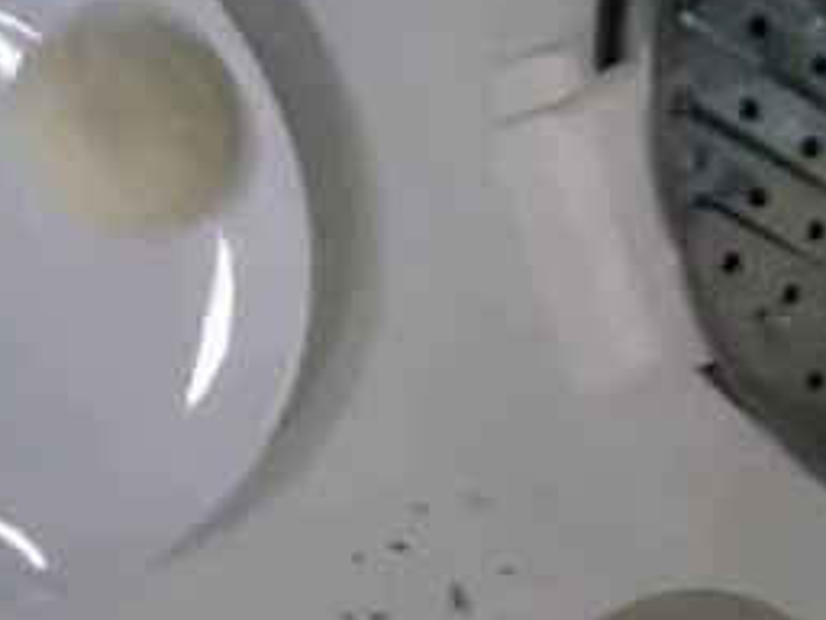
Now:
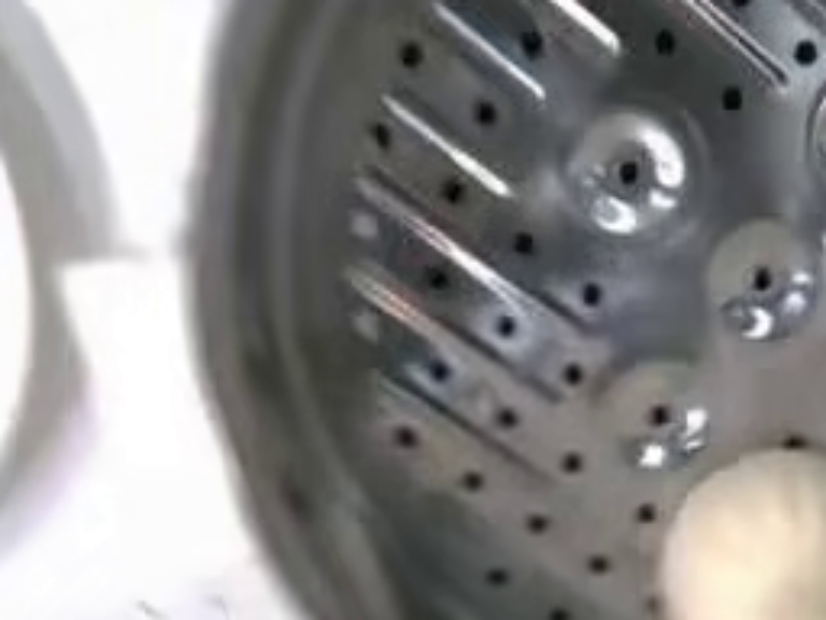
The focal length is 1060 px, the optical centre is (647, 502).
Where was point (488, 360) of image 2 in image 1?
[799, 179]
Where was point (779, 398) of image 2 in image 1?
out of view
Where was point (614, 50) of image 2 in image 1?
out of view
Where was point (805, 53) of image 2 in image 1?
out of view
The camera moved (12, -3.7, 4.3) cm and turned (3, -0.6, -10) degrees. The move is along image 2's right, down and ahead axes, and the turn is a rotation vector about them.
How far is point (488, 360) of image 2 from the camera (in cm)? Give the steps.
Match in image 1: (799, 179)
Lens distortion: small
With the camera's turn undone = (799, 179) rotated by (-3, 0.6, 10) degrees = (857, 270)
Disparity in x = 857 - 488 = 369 px
Pixels from centre = 857 - 647 = 210 px
Depth = (focal length * move right - pixels from centre * move ahead) / disparity = (1060 * 12 - 210 * 4.3) / 369 = (12720 - 903) / 369 = 11817 / 369 = 32.0 cm
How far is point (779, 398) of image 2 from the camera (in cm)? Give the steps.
Match in image 1: out of view, so can't triangulate
Depth by eye ~ 33.8 cm
